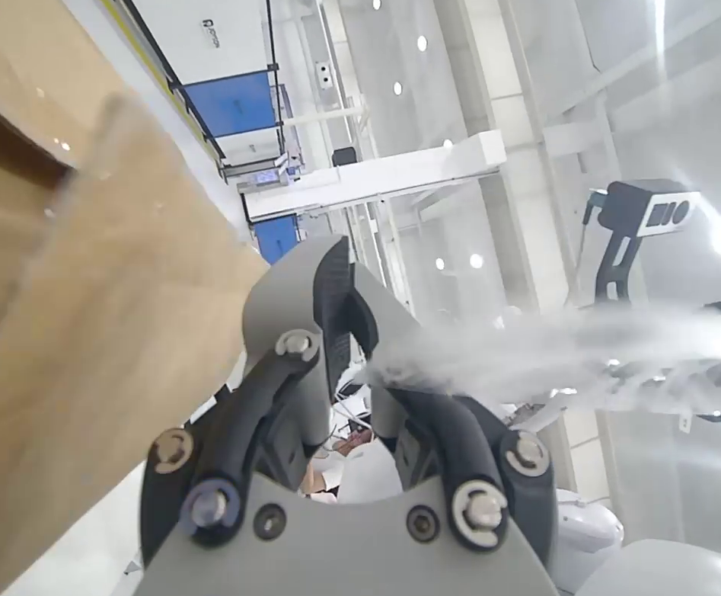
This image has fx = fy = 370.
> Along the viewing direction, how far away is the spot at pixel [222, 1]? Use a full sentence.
The z-distance from the camera to the spot at pixel [222, 1] is 8 ft.
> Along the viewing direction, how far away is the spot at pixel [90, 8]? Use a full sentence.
The z-distance from the camera to the spot at pixel [90, 8] is 6 ft.
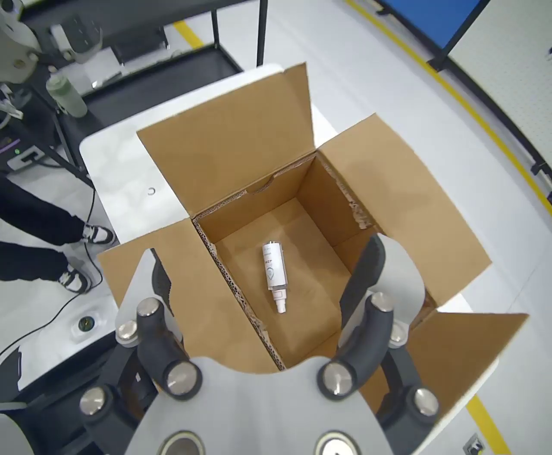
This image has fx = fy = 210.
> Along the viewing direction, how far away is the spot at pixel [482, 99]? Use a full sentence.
The z-distance from the camera to the spot at pixel [482, 99] is 5 ft.
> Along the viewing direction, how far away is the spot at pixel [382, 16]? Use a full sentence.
The z-distance from the camera to the spot at pixel [382, 16] is 6 ft.
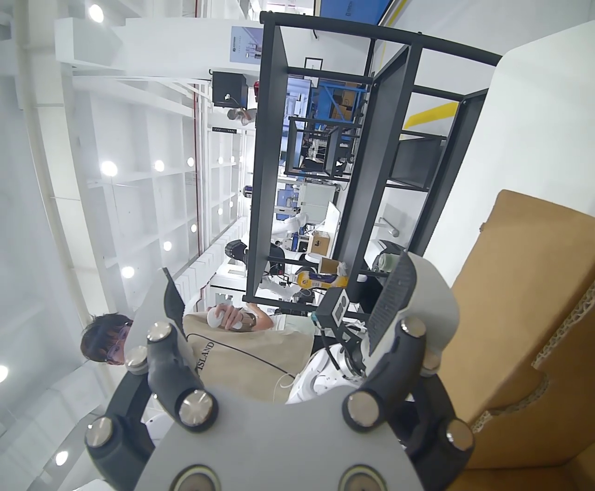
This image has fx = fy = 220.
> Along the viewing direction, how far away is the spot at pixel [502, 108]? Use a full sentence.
The z-distance from the camera to the spot at pixel [502, 108] is 1 ft.
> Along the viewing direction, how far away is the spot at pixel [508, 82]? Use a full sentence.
The z-distance from the camera to the spot at pixel [508, 82] is 1 ft.
